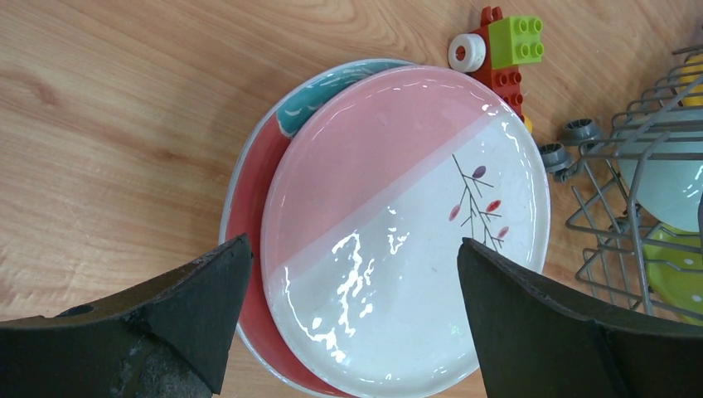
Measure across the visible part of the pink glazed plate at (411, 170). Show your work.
Physical span ≈ 20.5 cm
Edge pixels: (309, 369), (492, 92)
Apparent span = sqrt((492 - 309)^2 + (369 - 92)^2) = 332 px
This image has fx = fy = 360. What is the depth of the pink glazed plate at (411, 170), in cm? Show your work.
Depth = focal length * physical span / apparent span = 360 * 20.5 / 332 = 22.2 cm
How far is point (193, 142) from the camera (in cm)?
19.6
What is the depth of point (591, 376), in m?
0.066
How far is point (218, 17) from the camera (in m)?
0.195
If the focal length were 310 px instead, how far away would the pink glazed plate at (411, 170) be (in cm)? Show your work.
Depth = focal length * physical span / apparent span = 310 * 20.5 / 332 = 19.1 cm
